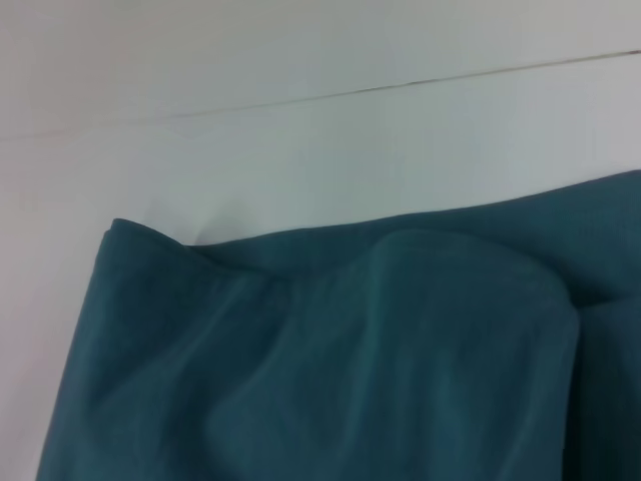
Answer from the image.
Q1. How far away does pixel x=358, y=140 sit from the point where this was shot?
A1. 33 centimetres

Q2. What is the direct line distance between pixel x=358, y=140 and pixel x=360, y=207?
A2. 4 centimetres

Q3. What distance separates pixel x=30, y=310 from pixel x=214, y=229?
A3. 14 centimetres

Q4. Looking at this photo, what's the depth of pixel x=30, y=310?
A4. 39 centimetres

Q5. Is pixel x=586, y=417 further back in the scene than pixel x=575, y=42? Return a boolean.
A5. False

Q6. Quick sanity check: pixel x=360, y=207 more than 72 centimetres out from the camera? Return a boolean.
A6. False

